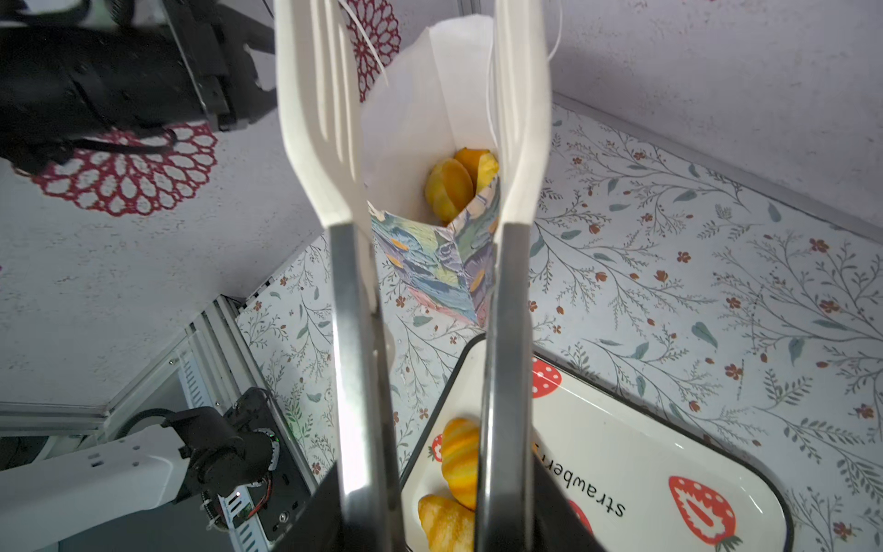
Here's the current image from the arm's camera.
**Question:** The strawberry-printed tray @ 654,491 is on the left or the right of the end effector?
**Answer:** right

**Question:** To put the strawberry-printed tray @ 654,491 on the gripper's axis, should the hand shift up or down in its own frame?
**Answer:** down

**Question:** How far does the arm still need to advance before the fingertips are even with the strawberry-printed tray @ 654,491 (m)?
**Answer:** 0.132

